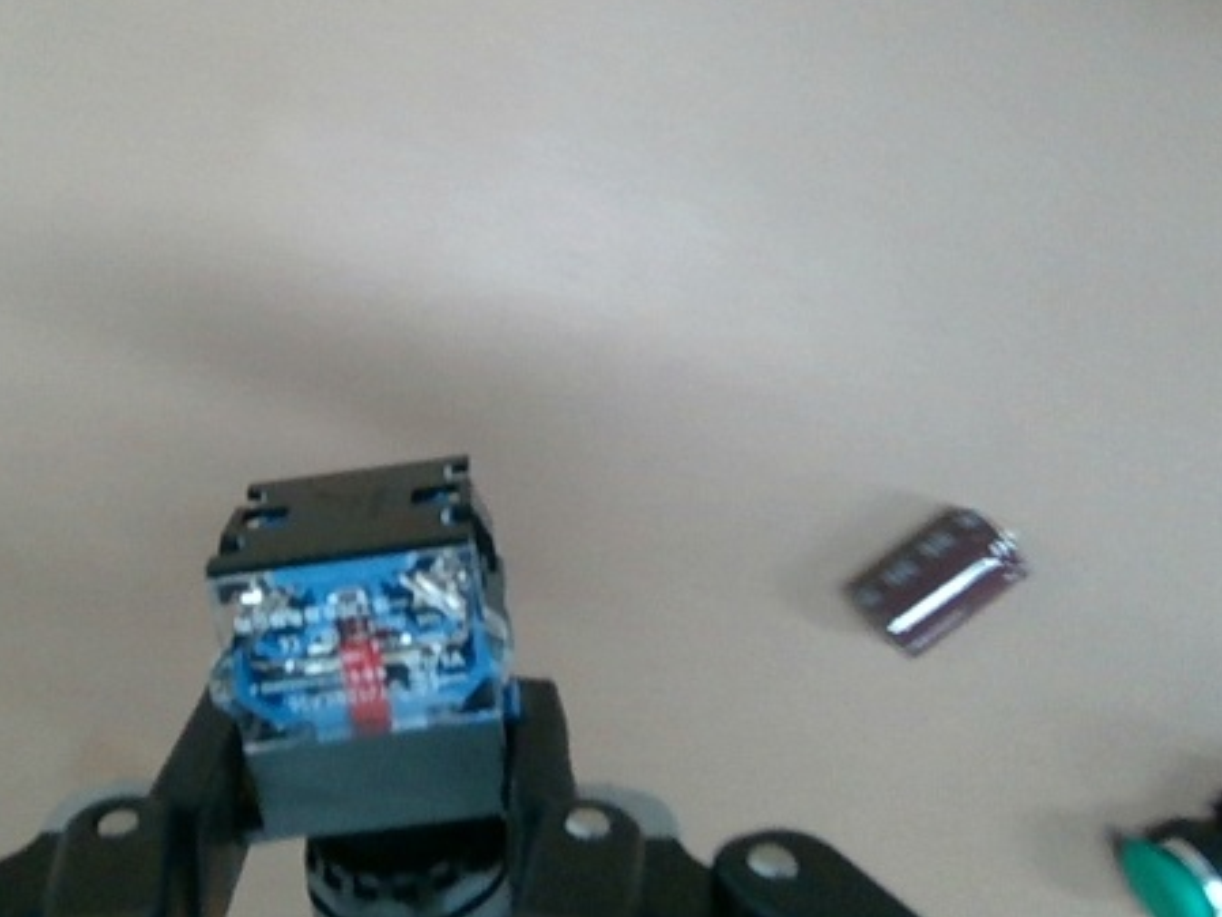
Operator: From the viewpoint of someone standing in front of the camera but facing toward the lens, on which side, right or left, does the blue relay seen at [360, 640] sit relative to the small dark cylinder seen at [934, 580]?
[a] left
[b] right
Robot: b
Operator: In the camera's view, should the gripper head right or left to get from the small dark cylinder seen at [934, 580] to the blue relay seen at [360, 640]?
[a] right
[b] left
Robot: b
Operator: Suppose a haze effect is added that grows stronger toward the top of the picture; which of the small dark cylinder seen at [934, 580] or the green-capped button seen at [1215, 880] looks hazier?
[a] the green-capped button
[b] the small dark cylinder
Robot: b
Operator: Does a band rising from the image's bottom edge touch the green-capped button seen at [1215, 880] before it touches the small dark cylinder seen at [934, 580]?
[a] yes
[b] no
Robot: a
